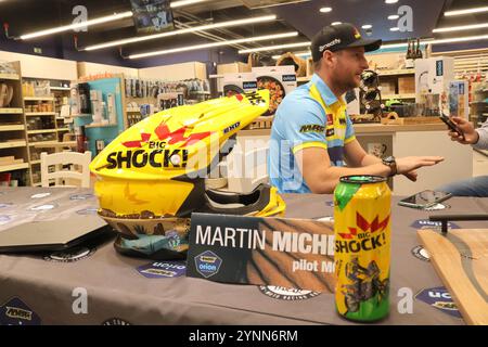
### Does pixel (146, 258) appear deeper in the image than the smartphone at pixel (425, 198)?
No.

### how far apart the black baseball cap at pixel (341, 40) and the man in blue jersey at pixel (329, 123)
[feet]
0.9

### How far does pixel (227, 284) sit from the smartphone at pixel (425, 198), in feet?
2.2

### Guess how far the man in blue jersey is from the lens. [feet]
6.8

